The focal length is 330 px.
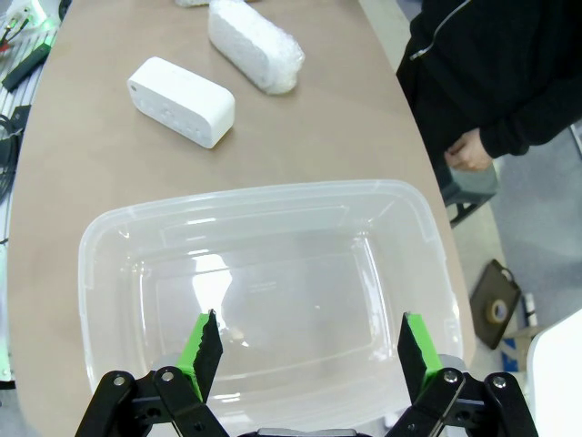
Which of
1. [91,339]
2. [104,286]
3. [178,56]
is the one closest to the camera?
[91,339]

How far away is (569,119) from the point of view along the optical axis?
15.87 inches

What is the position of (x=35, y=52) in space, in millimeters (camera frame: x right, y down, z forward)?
(-630, -423, 550)

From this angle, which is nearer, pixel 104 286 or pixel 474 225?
pixel 104 286

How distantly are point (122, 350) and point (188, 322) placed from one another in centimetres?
8.3

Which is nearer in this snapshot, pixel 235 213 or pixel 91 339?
pixel 91 339

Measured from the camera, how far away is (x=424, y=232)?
30.9 centimetres

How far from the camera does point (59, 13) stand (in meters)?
0.581

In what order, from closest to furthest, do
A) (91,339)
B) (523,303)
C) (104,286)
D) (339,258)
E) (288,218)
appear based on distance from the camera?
(91,339) → (104,286) → (288,218) → (339,258) → (523,303)

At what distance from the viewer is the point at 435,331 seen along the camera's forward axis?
0.982 feet

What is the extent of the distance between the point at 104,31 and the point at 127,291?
451mm

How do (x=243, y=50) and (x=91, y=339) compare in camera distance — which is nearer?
(x=91, y=339)

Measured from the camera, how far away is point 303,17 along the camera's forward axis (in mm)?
515

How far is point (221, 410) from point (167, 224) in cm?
20.3

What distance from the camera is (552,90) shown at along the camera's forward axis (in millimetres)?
411

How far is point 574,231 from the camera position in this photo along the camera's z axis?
5.639ft

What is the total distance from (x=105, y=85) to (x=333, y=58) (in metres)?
0.359

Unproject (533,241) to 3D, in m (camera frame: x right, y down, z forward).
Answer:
(1.438, 0.099, 1.603)

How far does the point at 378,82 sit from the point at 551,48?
0.320 metres

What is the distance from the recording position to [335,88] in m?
0.469

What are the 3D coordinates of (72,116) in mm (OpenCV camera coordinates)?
(-314, -156, 382)

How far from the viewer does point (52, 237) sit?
33.0 centimetres

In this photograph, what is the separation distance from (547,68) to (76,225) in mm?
745
